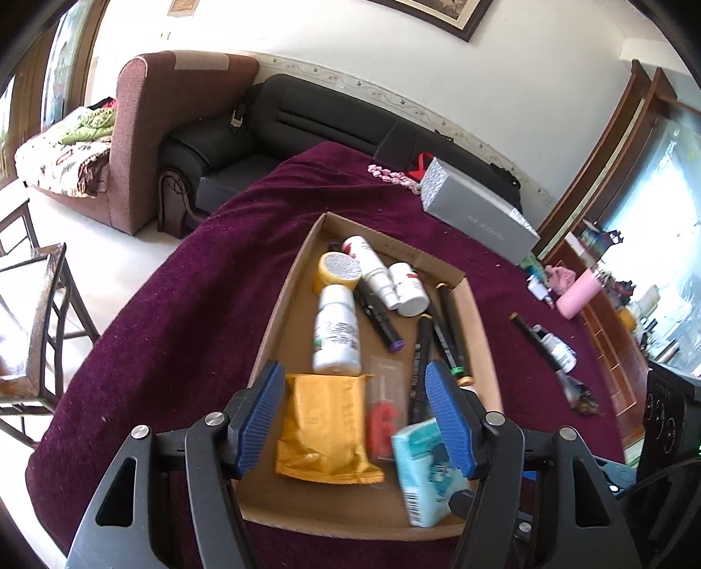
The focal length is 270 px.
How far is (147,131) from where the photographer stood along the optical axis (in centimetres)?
73.3

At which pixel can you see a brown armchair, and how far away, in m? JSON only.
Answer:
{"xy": [165, 108], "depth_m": 0.741}

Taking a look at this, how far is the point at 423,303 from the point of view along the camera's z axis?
0.263 metres

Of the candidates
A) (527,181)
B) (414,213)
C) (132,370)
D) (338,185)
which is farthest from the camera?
(527,181)

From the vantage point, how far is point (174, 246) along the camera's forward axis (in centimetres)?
110.9

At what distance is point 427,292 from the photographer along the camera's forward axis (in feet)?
0.999

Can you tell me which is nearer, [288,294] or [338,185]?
[288,294]

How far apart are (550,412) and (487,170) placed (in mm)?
1540

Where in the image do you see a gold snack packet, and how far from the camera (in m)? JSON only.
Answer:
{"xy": [322, 426], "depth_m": 0.139}

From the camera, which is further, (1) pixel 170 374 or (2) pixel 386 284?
(2) pixel 386 284

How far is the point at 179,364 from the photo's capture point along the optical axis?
0.476 feet

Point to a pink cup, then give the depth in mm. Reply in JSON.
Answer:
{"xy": [577, 293], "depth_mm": 498}

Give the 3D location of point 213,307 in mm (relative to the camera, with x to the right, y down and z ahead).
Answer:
(-105, 16, 188)

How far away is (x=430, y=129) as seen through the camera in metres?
1.432

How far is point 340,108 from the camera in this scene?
1.246m

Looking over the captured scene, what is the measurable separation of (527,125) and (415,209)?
156.5cm

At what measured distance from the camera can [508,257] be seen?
560mm

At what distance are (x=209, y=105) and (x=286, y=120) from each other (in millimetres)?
431

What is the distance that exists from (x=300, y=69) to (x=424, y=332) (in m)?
1.740

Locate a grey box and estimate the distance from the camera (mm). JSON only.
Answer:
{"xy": [479, 214], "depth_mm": 509}

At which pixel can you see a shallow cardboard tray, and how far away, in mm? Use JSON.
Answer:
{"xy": [280, 307], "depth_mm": 185}

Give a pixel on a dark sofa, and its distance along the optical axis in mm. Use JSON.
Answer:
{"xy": [306, 116], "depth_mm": 1250}

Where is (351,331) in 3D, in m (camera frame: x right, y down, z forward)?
(0.001, 0.034, 0.191)
